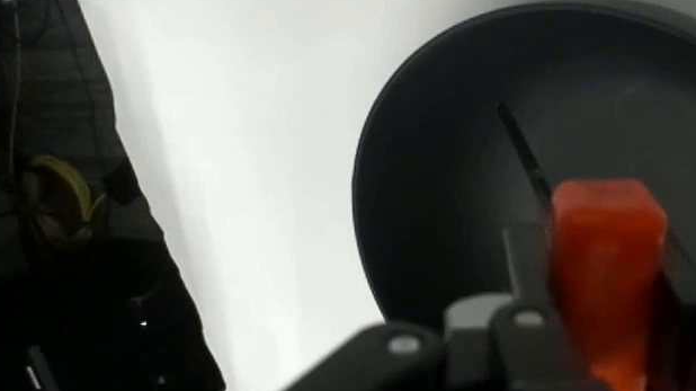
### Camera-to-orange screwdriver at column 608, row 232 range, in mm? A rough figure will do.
Estimated at 142 mm.

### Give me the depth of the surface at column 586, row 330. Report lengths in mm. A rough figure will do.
It's roughly 149 mm from the lens.

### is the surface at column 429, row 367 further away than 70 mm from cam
yes

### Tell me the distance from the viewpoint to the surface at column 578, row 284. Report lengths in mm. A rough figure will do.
Approximately 146 mm.

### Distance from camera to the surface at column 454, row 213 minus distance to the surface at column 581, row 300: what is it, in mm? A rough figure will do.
The surface at column 454, row 213 is farther by 183 mm.

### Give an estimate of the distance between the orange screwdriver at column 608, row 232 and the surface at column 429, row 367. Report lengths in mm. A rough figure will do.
It's about 46 mm.

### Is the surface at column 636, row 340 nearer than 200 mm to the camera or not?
yes

